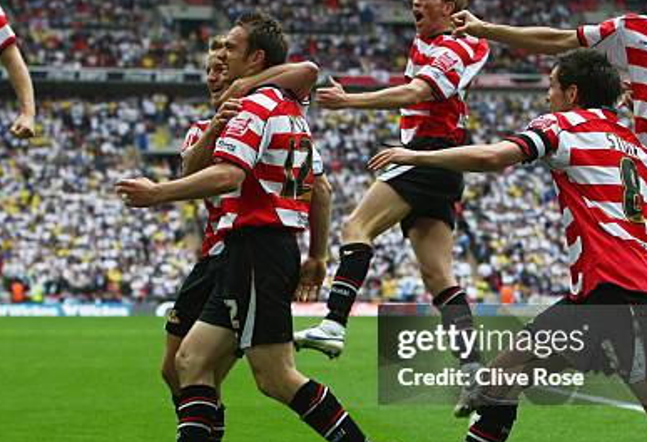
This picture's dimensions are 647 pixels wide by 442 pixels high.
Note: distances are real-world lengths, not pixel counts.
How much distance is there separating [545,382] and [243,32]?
270cm

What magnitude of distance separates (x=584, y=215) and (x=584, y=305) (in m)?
0.42

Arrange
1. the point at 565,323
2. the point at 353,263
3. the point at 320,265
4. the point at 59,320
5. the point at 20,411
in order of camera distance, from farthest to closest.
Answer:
the point at 59,320 > the point at 20,411 > the point at 353,263 > the point at 320,265 > the point at 565,323

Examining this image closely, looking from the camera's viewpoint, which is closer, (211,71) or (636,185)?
(636,185)

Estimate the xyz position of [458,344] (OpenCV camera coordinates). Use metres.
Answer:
(0.91, 0.83, 20.45)

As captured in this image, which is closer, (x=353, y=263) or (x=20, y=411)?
(x=353, y=263)

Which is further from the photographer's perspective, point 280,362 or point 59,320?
point 59,320

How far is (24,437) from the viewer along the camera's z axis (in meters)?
23.9

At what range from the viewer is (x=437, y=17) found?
19815mm

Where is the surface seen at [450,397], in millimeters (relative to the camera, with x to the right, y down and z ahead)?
(1177, 1634, 28196)

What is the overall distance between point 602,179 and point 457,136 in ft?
21.8

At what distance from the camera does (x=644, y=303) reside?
13783 millimetres

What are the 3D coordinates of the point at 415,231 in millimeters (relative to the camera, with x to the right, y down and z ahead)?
(628, 74, 20790)

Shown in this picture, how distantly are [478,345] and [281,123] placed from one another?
235 inches

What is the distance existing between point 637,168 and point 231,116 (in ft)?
6.86

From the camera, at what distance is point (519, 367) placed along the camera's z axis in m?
13.9

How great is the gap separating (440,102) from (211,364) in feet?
15.6

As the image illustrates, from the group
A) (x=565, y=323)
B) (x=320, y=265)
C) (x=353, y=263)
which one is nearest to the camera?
(x=565, y=323)

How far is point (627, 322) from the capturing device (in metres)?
13.7

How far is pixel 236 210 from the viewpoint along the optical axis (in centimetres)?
1519

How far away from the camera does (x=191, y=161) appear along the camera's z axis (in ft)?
50.4

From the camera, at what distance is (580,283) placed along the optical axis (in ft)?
45.6

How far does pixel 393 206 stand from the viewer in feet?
66.0
